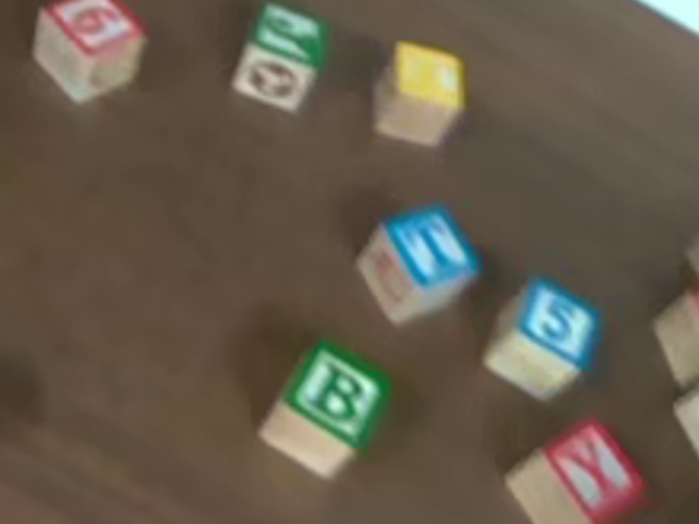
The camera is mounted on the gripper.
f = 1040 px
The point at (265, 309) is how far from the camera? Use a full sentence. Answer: The camera is separated from the point at (265, 309) by 408 millimeters.
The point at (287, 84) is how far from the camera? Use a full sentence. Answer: The camera is separated from the point at (287, 84) by 451 millimeters.
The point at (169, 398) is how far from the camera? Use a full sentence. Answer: The camera is separated from the point at (169, 398) by 376 millimeters.
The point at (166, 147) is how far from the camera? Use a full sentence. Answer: The camera is separated from the point at (166, 147) by 433 millimeters.
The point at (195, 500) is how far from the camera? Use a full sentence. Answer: The camera is separated from the point at (195, 500) by 361 millimeters.
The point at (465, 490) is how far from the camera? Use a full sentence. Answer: The camera is separated from the point at (465, 490) by 397 millimeters.
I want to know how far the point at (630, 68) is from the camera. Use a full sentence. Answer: The point at (630, 68) lies at roughly 564 millimeters from the camera.
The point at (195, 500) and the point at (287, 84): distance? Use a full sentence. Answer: The real-world distance between the point at (195, 500) and the point at (287, 84) is approximately 184 millimeters.
